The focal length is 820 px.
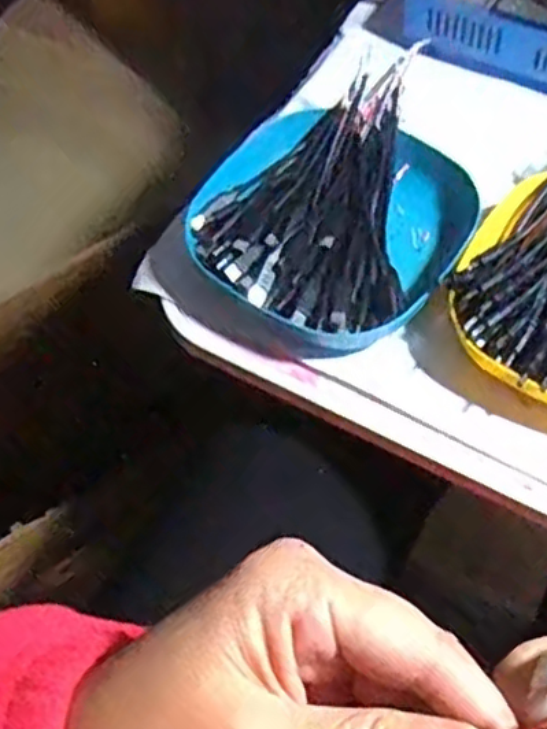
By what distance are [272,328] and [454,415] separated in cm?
10.3

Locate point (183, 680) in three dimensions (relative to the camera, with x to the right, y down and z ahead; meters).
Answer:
(-0.022, 0.077, 0.190)

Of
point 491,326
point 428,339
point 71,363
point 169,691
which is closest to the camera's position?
point 169,691

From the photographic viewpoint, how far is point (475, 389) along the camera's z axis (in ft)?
1.421

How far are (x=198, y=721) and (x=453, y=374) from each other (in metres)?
0.289

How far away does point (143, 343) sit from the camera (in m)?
0.838

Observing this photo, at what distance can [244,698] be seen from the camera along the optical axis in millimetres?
182

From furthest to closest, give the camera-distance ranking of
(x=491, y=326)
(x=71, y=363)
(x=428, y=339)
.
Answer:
(x=71, y=363)
(x=428, y=339)
(x=491, y=326)

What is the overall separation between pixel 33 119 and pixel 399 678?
1283 millimetres

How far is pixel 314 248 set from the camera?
0.447m

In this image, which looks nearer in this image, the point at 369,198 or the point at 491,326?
the point at 491,326

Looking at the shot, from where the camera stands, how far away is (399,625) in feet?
0.628

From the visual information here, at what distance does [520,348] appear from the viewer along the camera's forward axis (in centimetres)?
40.1

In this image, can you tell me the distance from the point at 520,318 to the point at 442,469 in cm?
8.1

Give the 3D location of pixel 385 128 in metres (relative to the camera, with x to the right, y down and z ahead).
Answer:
(0.064, -0.125, 0.489)

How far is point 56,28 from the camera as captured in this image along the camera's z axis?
128.2cm

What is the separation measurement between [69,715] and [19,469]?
65.7cm

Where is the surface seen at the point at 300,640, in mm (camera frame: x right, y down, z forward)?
(7, 67, 190)

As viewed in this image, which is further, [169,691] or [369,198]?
[369,198]

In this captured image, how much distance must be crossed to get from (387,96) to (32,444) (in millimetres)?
506

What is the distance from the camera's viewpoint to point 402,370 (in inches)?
17.07

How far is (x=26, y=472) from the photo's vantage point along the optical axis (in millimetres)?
827
